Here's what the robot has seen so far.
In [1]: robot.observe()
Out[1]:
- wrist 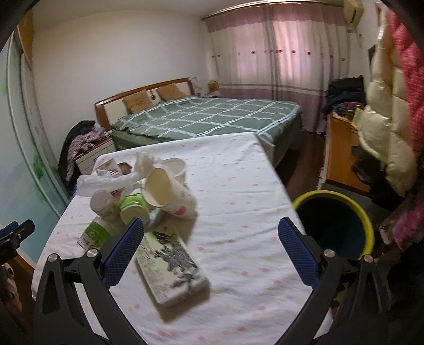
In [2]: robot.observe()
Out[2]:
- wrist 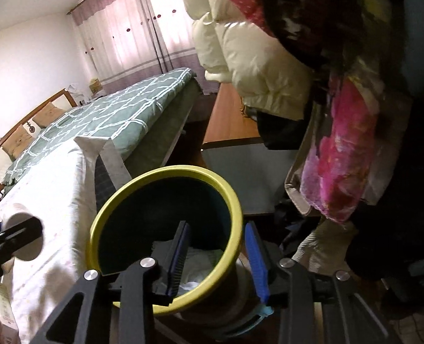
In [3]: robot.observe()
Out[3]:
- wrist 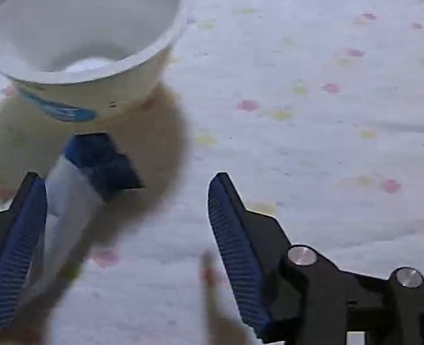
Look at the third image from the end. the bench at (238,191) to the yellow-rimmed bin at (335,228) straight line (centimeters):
32.4
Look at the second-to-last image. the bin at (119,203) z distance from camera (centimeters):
30.6
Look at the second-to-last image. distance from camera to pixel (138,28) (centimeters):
220.1
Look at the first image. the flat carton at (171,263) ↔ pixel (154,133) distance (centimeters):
139.9
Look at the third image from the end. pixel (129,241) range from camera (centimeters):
8.7
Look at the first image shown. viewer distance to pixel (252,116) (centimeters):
147.9
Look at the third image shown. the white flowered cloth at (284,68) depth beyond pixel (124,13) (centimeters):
3.5
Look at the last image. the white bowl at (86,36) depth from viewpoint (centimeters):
18.4
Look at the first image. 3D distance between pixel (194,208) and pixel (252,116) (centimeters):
140.7
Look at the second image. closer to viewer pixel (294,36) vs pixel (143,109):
pixel (294,36)
